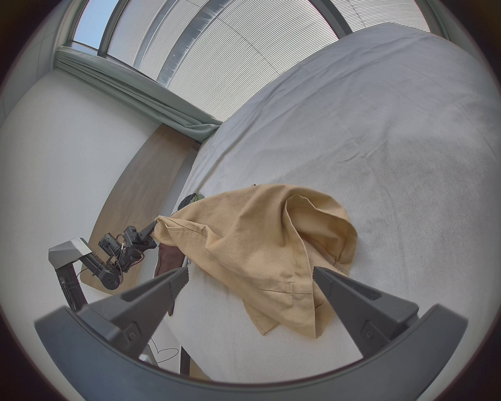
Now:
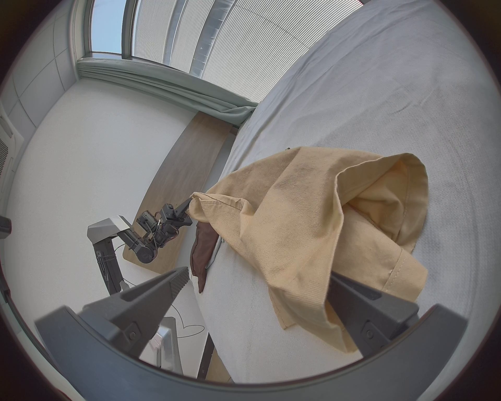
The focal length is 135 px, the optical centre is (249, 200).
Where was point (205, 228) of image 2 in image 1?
[169, 250]
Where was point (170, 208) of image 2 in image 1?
[134, 231]
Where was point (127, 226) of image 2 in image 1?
[89, 250]
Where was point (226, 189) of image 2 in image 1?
[193, 214]
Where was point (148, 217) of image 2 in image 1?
[110, 240]
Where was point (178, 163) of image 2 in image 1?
[137, 177]
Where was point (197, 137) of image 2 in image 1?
[159, 150]
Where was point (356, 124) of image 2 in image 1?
[312, 166]
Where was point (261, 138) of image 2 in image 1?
[225, 161]
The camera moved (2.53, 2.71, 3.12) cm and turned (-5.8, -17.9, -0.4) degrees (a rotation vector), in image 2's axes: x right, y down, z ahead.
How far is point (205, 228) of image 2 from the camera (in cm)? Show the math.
In image 1: (169, 250)
Lens distortion: too large to triangulate
Estimated depth ≈ 53.8 cm
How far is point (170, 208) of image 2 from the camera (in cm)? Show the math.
In image 1: (134, 231)
Lens distortion: too large to triangulate
Estimated depth ≈ 39.1 cm
